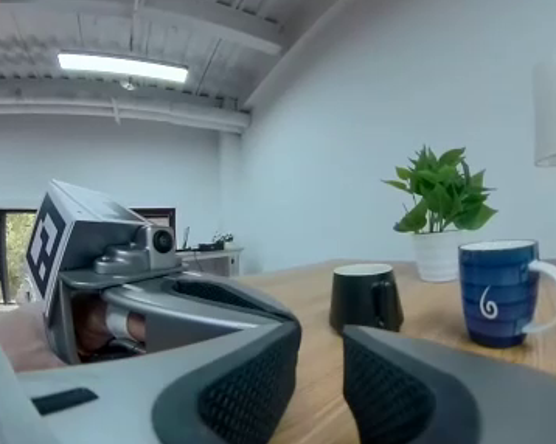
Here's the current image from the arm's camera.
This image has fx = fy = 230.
the black mug near 362,300 ↔ the blue mug near 497,294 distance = 128 millimetres.
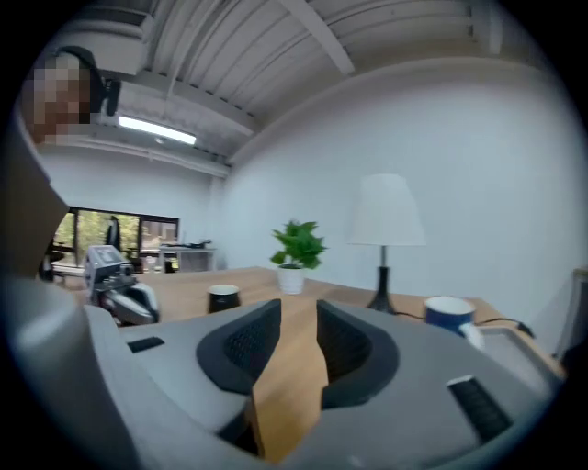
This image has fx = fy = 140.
point 206,164 ↔ point 301,291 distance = 3030 millimetres.
